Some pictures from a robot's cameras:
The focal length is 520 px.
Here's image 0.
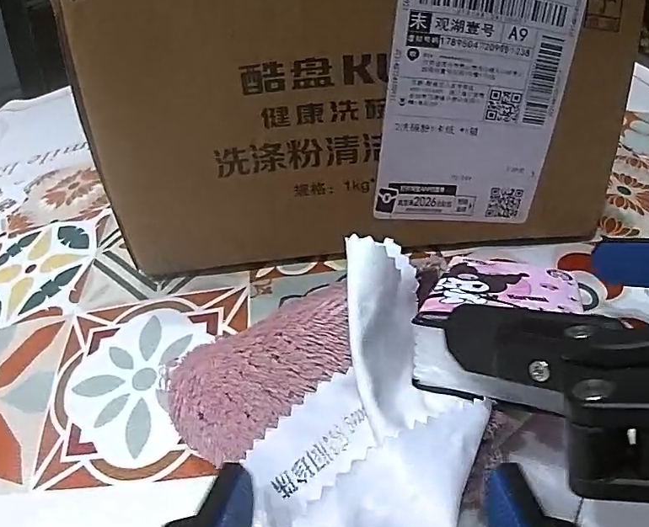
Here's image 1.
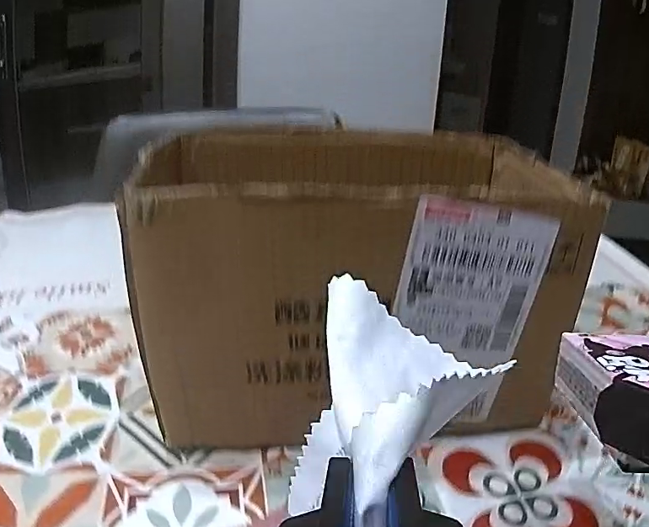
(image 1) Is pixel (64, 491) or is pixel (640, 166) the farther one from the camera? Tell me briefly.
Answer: Farther: pixel (640, 166)
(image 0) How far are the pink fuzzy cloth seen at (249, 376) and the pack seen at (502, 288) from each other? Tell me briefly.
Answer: The distance is about 8.6 centimetres.
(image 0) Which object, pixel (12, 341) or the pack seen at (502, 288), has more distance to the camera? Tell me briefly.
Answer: I think pixel (12, 341).
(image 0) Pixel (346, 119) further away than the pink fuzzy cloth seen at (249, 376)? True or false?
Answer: True
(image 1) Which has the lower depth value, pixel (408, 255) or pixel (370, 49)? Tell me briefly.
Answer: Pixel (408, 255) is nearer.
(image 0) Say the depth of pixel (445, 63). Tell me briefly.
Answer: Depth: 18.3 centimetres.
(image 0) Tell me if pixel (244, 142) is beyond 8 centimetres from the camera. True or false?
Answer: True
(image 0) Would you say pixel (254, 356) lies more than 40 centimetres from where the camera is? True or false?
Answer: False
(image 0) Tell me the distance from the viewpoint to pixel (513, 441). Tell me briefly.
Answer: Depth: 15.3 centimetres.
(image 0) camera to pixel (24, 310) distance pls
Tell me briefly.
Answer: The depth is 24.0 centimetres.
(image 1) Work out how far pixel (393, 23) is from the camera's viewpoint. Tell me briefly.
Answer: About 136.8 centimetres from the camera.
